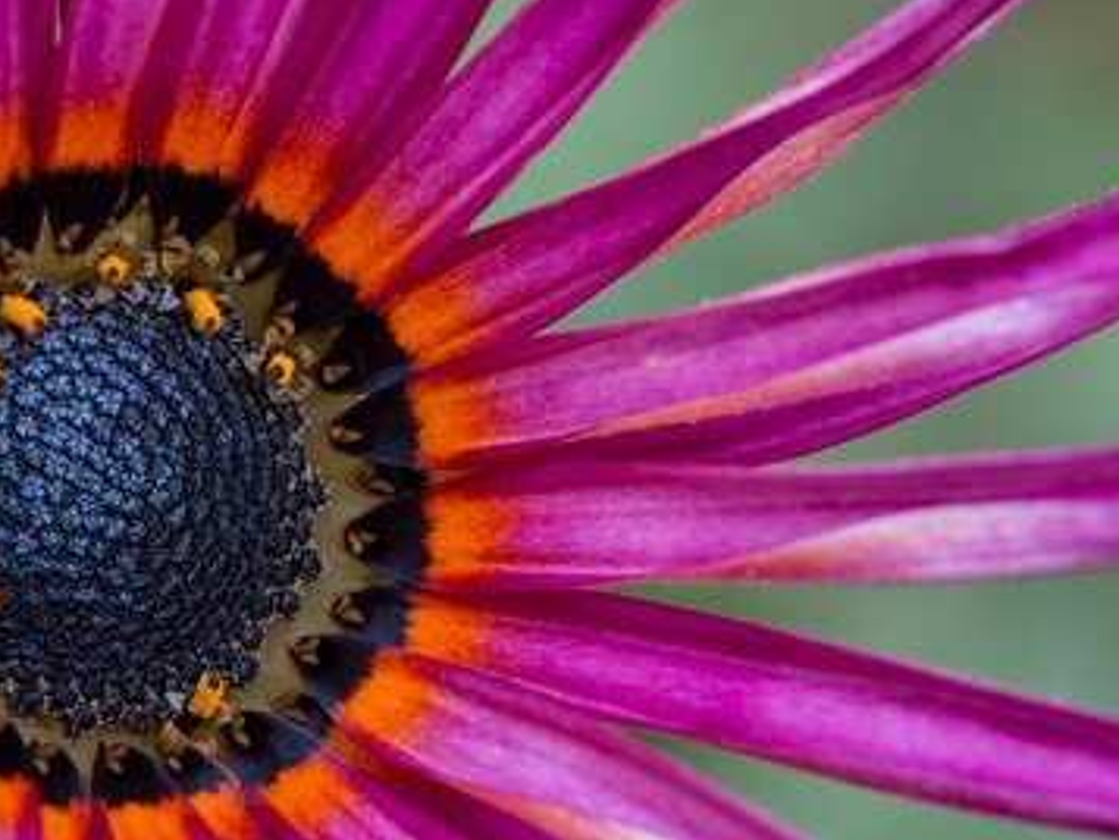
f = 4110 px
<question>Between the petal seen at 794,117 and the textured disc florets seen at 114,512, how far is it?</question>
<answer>2.4cm</answer>
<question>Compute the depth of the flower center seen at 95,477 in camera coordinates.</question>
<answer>12.5cm</answer>
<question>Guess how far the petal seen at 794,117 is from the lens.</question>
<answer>11.7cm</answer>
